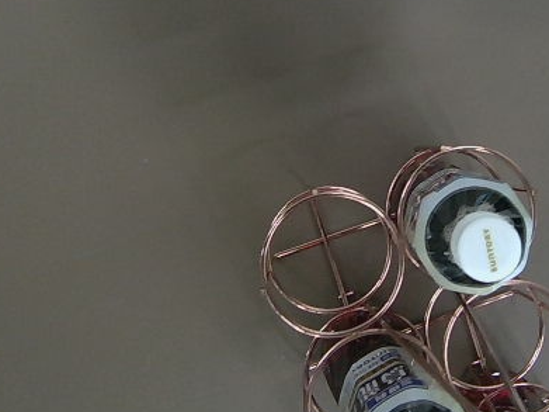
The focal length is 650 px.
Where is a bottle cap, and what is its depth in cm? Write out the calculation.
Location: (486, 245)
Edges: (460, 220), (512, 272)
Size in pixels = sqrt((512 - 460)^2 + (272 - 220)^2) = 74 px
Real size: about 3.2 cm
Distance = focal length * real size / size in pixels = 650 * 3.2 / 74 = 28.1 cm
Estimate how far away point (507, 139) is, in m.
0.52
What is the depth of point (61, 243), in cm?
48.3
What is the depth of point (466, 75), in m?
0.52
